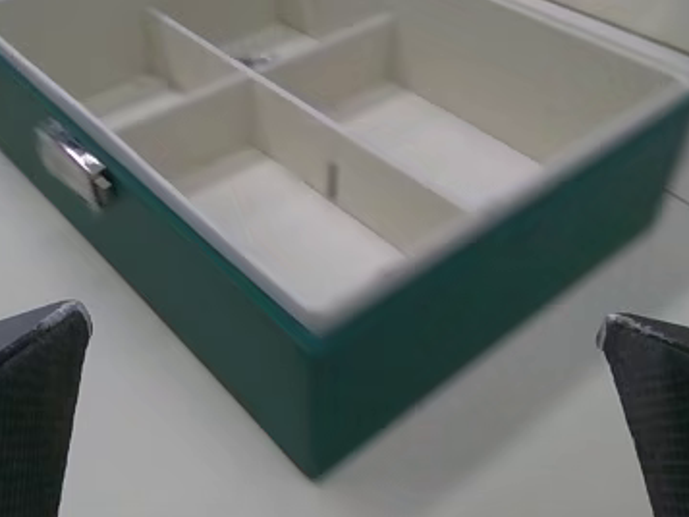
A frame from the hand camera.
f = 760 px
> ok so pixel 367,70 and pixel 230,369, which one is further away from the camera in this shot
Tell me briefly.
Of the two, pixel 367,70 and pixel 230,369, the farther is pixel 367,70.
> I want to know how far pixel 446,489 is from pixel 35,134. Tell me briefly.
Between pixel 446,489 and pixel 35,134, the distance is 186 mm.
> For this image, is the camera closer to pixel 6,139 or not, when compared with pixel 446,489?
No
